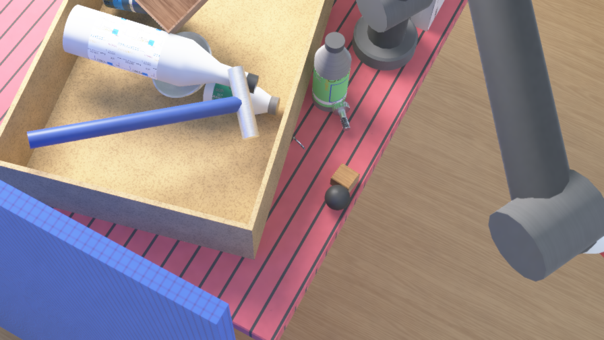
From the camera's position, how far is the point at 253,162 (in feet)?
4.144

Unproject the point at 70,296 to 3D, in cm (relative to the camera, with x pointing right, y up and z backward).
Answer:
(-27.8, -15.2, -94.2)

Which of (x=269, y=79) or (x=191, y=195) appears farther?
(x=269, y=79)

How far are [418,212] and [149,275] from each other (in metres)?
1.637

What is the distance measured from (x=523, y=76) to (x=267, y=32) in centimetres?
65.0

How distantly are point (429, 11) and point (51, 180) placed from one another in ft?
2.227

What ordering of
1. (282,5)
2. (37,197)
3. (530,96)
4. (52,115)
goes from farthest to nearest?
1. (282,5)
2. (52,115)
3. (37,197)
4. (530,96)

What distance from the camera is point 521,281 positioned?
2.155m

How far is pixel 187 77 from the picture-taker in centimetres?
121.2

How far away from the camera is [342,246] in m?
2.186

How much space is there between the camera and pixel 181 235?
3.870ft

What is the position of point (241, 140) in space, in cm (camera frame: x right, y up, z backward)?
(-9.8, 4.8, -128.0)

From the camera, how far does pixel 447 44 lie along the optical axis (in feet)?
8.193

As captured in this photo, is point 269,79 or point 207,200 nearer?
point 207,200

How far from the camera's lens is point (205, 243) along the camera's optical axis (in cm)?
118.7

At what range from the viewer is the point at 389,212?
7.333ft

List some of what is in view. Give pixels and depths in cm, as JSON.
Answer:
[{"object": "bottle", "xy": [331, 73], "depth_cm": 120.8}, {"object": "hammer", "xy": [160, 117], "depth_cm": 115.5}, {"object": "block", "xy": [345, 177], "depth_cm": 123.0}, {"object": "bolt", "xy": [342, 112], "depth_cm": 128.9}]

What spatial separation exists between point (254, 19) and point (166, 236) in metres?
0.429
